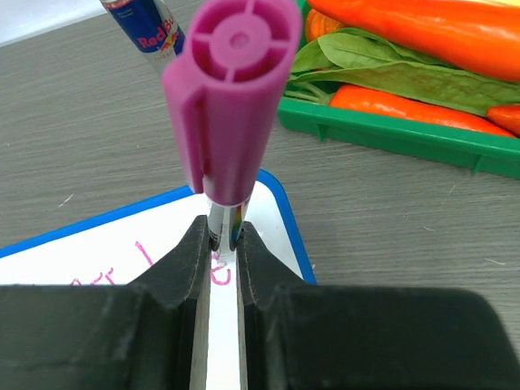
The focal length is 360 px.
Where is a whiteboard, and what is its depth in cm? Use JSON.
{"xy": [109, 248], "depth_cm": 21.6}
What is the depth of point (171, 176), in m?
0.390
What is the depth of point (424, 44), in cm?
25.1
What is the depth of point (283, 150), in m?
0.354
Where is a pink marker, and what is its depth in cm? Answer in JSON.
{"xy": [224, 85], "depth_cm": 4.3}
